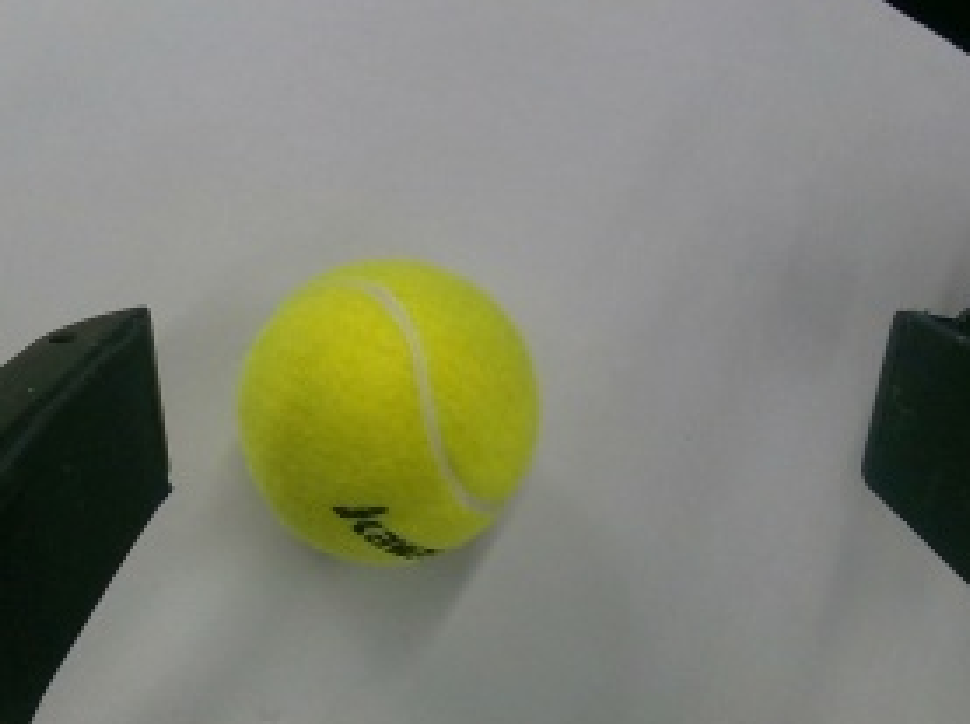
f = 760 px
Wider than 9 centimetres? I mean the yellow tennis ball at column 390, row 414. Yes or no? no
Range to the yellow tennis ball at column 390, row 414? Maybe 14.1 centimetres.
